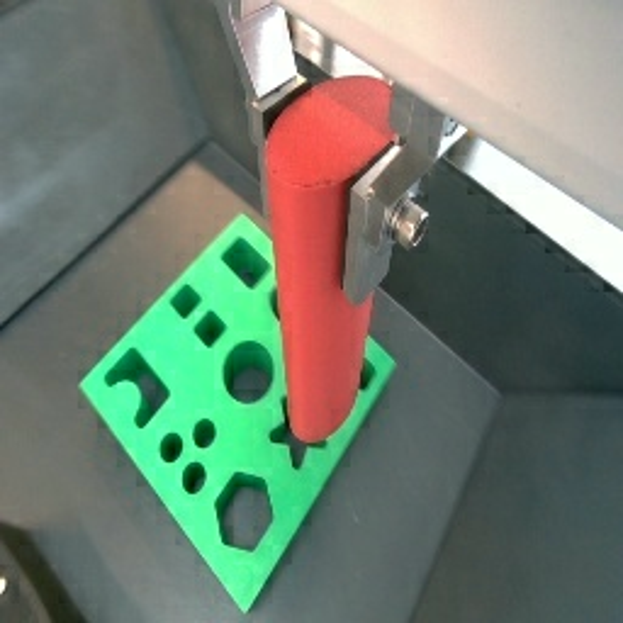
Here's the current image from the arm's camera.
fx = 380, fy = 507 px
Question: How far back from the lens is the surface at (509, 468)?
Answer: ~389 mm

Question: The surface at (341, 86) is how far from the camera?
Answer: ~137 mm

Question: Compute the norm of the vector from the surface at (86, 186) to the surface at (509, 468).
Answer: ~557 mm

